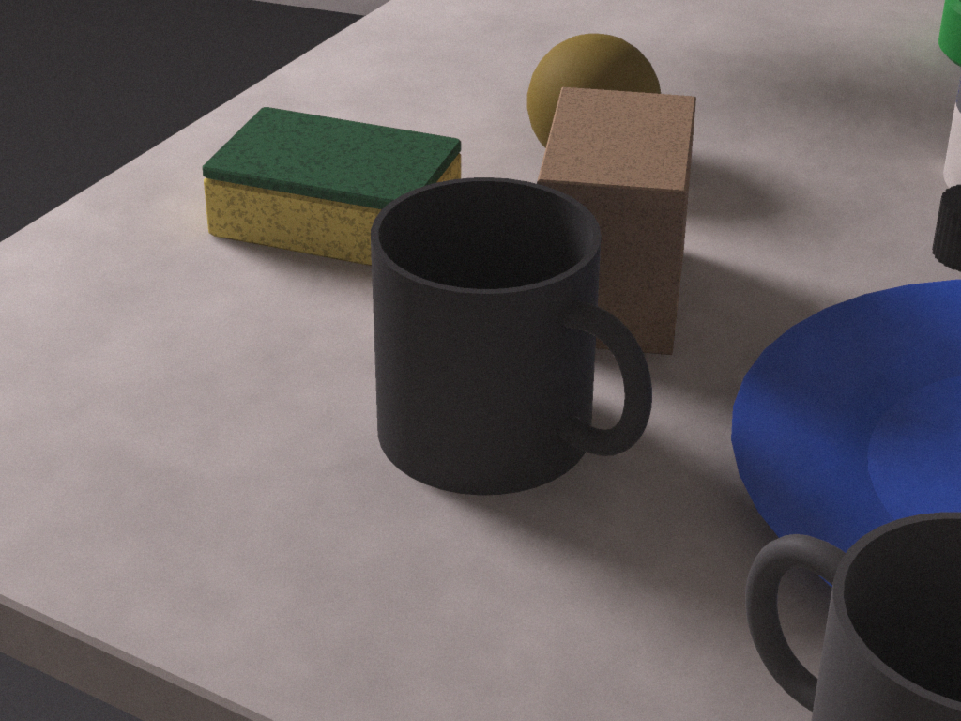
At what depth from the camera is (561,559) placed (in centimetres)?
63.1

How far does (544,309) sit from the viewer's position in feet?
2.038

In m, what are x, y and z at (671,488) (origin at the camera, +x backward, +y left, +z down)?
(-0.666, -0.073, 0.049)

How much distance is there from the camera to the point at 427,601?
61.3 cm

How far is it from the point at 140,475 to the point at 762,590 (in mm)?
256

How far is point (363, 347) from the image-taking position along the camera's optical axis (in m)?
0.744

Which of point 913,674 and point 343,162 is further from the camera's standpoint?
point 343,162

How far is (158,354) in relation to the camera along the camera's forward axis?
73.9cm

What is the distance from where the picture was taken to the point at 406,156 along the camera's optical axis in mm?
809

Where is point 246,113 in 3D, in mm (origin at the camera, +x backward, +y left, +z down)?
(-928, 125, -132)

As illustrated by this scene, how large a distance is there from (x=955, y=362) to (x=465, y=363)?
0.225 m

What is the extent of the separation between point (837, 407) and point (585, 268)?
0.134m

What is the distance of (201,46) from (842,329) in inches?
105.78

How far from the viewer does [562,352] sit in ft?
2.093

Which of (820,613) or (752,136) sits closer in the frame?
(820,613)

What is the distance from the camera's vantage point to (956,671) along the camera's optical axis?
0.543m

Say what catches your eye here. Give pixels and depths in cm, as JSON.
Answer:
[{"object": "sponge", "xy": [317, 180], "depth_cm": 78.9}, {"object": "mug", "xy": [494, 352], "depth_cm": 62.5}]

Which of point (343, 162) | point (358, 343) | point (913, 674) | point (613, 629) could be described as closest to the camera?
point (913, 674)
